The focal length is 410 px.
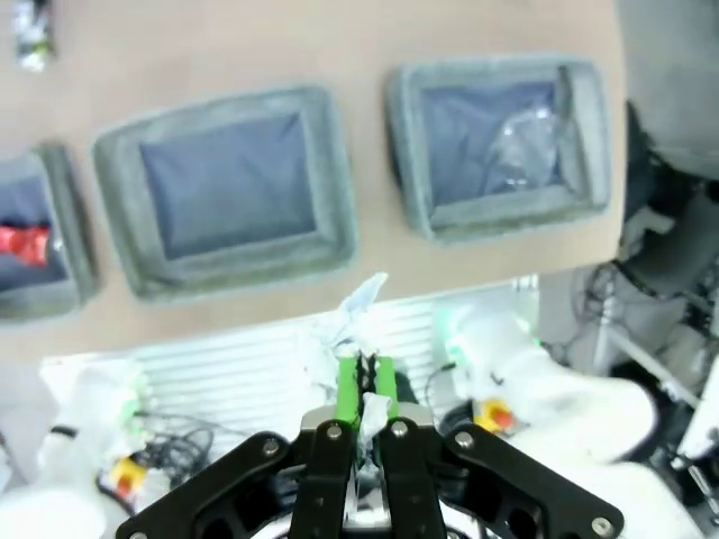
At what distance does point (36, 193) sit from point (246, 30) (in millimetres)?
357

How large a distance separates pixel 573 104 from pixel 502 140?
11.5cm

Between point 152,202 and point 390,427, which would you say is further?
point 152,202

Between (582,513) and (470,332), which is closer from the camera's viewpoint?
(582,513)

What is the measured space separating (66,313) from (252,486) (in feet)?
1.59

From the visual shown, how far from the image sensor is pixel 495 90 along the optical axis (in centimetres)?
49.0

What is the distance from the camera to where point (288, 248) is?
0.53 m

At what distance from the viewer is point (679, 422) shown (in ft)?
5.04

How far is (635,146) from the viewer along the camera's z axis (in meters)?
1.07

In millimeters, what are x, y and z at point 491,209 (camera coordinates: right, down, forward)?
(190, -105, 552)

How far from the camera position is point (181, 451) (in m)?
0.80

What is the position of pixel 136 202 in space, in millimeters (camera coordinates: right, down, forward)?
(-279, -103, 466)

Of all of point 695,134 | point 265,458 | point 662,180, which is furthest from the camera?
point 695,134

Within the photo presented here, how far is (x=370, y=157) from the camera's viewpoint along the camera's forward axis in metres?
0.51

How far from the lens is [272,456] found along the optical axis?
98 millimetres

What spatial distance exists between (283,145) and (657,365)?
5.747ft

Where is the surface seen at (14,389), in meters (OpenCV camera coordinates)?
(-1.659, 0.510, 1.452)

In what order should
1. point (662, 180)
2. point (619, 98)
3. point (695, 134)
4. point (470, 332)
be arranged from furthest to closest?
point (695, 134), point (662, 180), point (470, 332), point (619, 98)

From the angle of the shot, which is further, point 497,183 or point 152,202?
point 497,183

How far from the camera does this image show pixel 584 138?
474mm

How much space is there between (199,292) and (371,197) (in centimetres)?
24.9

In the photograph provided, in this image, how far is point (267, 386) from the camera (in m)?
0.78

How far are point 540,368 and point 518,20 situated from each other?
0.53m
